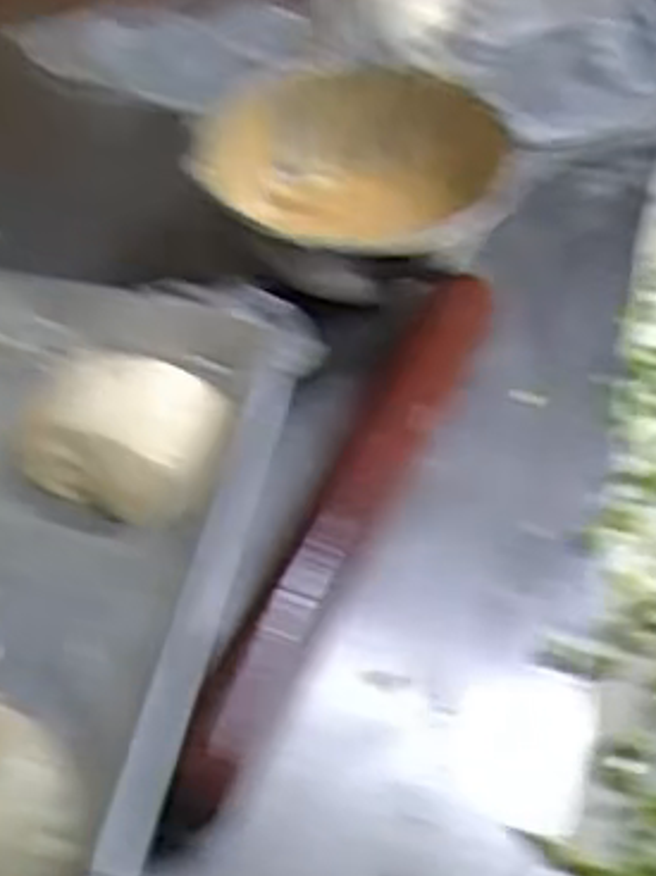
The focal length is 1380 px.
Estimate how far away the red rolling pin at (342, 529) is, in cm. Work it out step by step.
Opposite edges: (474, 276), (159, 851)
Actual span ≈ 29.2 cm
Span in pixels = √((474 − 159)² + (851 − 276)²) = 656 px
Depth = focal length × actual span ÷ span in pixels = 1380 × 29.2 ÷ 656 = 61.4 cm
